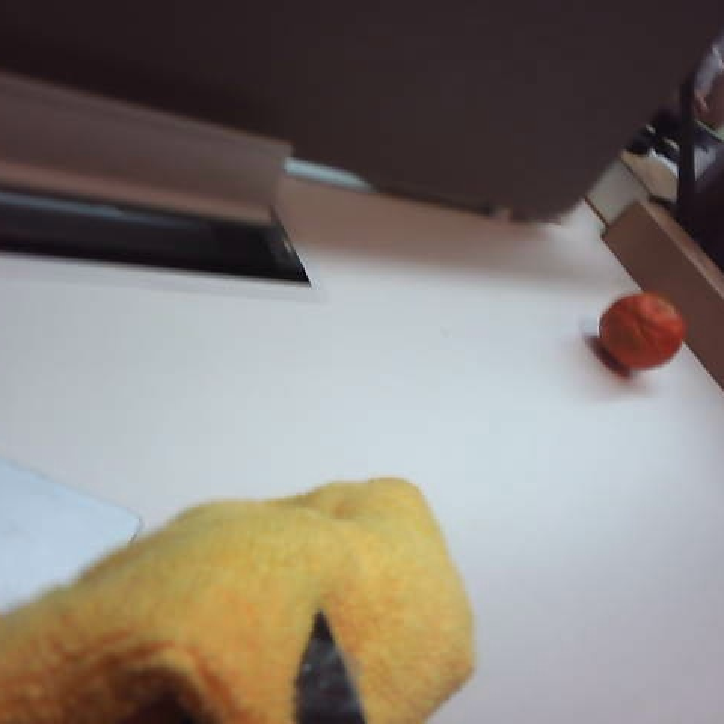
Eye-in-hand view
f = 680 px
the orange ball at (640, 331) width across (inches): 2.9
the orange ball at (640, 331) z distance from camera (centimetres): 67.8
